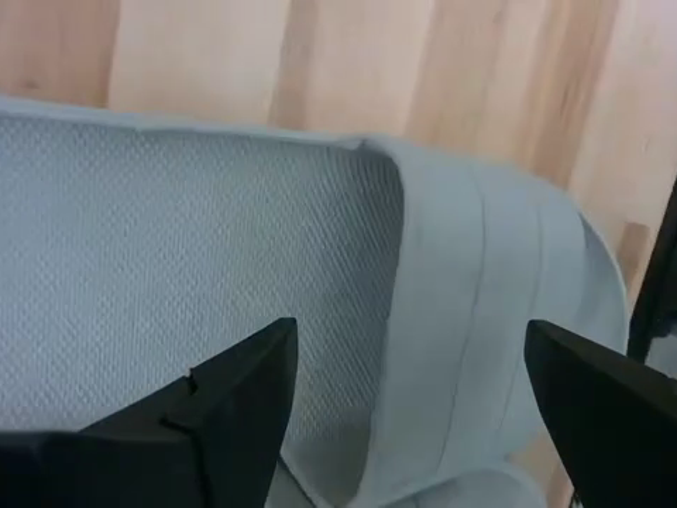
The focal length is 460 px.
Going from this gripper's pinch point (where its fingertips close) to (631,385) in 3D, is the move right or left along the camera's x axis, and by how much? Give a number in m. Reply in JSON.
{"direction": "right", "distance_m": 0.027}

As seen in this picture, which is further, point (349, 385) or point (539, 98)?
point (539, 98)

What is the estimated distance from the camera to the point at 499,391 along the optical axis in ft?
0.398

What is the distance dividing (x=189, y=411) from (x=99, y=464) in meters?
0.023

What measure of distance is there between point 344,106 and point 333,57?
0.59 inches

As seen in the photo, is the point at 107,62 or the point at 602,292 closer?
the point at 107,62

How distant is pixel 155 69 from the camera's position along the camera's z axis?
0.421 feet

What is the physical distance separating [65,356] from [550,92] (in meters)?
0.180

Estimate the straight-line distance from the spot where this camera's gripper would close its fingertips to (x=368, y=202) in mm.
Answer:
35

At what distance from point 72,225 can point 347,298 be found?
6.6 cm

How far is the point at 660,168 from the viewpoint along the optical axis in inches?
7.80

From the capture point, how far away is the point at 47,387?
11.1 cm

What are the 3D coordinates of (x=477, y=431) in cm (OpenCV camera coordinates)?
(3.8, 4.8, 12.0)

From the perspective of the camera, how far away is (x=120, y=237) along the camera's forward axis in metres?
0.111

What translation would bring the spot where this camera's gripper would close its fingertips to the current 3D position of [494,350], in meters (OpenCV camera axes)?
(0.022, 0.005, 0.008)

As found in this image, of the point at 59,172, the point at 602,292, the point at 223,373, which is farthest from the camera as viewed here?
the point at 602,292

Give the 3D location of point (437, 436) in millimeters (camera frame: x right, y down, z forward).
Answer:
(25, 46, 112)

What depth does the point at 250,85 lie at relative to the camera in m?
0.137

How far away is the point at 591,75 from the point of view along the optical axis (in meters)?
0.175

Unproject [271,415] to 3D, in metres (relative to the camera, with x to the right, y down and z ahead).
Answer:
(-0.012, 0.030, 0.086)

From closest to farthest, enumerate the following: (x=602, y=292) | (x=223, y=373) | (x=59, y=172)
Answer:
(x=223, y=373) < (x=59, y=172) < (x=602, y=292)

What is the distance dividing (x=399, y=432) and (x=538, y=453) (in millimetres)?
144

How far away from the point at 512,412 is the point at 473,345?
0.032 metres

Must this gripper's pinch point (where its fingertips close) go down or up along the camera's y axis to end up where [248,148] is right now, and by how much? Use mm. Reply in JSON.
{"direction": "up", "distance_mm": 46}

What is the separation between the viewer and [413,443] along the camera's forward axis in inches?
4.25

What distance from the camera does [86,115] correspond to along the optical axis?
105mm

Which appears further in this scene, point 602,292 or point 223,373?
point 602,292
